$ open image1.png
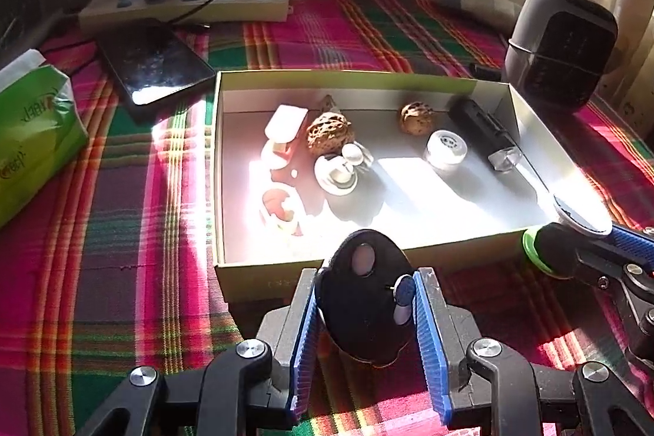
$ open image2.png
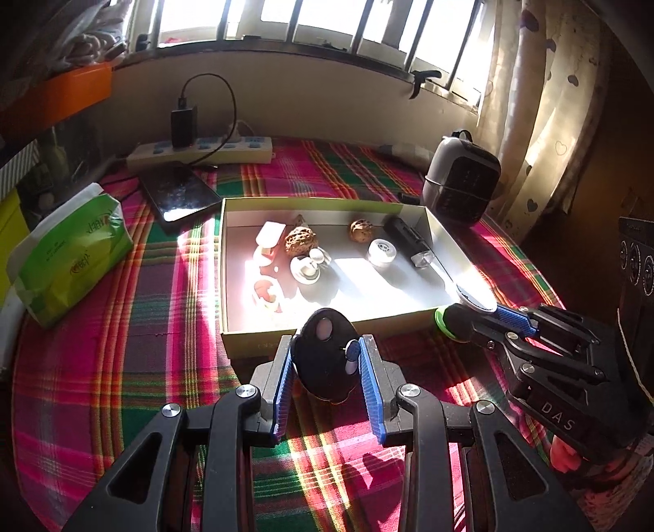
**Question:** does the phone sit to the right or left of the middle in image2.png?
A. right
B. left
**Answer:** B

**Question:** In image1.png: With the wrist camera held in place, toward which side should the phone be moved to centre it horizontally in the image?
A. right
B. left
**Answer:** A

